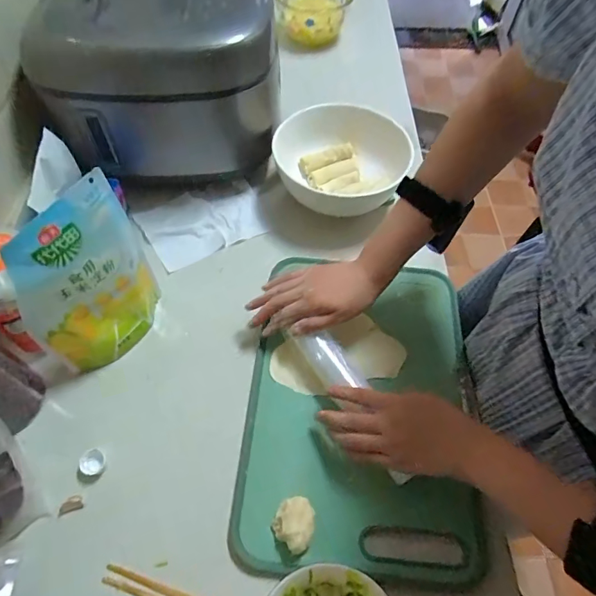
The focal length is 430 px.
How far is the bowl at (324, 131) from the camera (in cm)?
65.1
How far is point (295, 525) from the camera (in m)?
0.403
